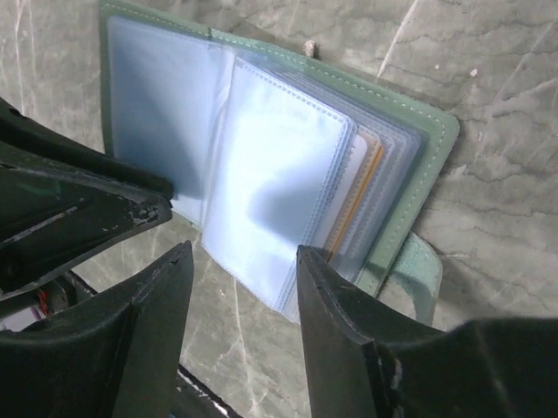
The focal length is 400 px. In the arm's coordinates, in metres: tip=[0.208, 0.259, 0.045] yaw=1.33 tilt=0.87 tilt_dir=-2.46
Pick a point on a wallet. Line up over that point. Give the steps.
Wallet: pixel (298, 153)
Where the gripper would land: (277, 235)
Offset right in the image ≈ 0.010 m
Offset up in the image ≈ 0.036 m
Image right, in the arm's axes = (cos(yaw), sin(yaw)) = (cos(1.33), sin(1.33)) = (0.238, 0.971)
Image up, in the arm's axes = (-sin(yaw), cos(yaw)) = (-0.971, 0.238)
Move = offset right × image right + offset up × image up = 0.010 × (0.238, 0.971) + 0.036 × (-0.971, 0.238) = (-0.033, 0.018) m
New position = tip + move = (0.208, 0.259) + (-0.033, 0.018) = (0.175, 0.277) m
Length of the move = √((-0.033)² + 0.018²) = 0.038 m
Lined up already (within 0.02 m)? 0.038 ≥ 0.02, so no
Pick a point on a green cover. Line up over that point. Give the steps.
Green cover: pixel (421, 118)
Where the gripper would land: (277, 235)
Offset right in the image ≈ 0.046 m
Offset up in the image ≈ 0.051 m
Image right, in the arm's axes = (cos(yaw), sin(yaw)) = (cos(1.33), sin(1.33)) = (0.238, 0.971)
Image up, in the arm's axes = (-sin(yaw), cos(yaw)) = (-0.971, 0.238)
Move = offset right × image right + offset up × image up = 0.046 × (0.238, 0.971) + 0.051 × (-0.971, 0.238) = (-0.039, 0.057) m
New position = tip + move = (0.208, 0.259) + (-0.039, 0.057) = (0.169, 0.316) m
Length of the move = √((-0.039)² + 0.057²) = 0.069 m
Lined up already (within 0.02 m)? 0.069 ≥ 0.02, so no
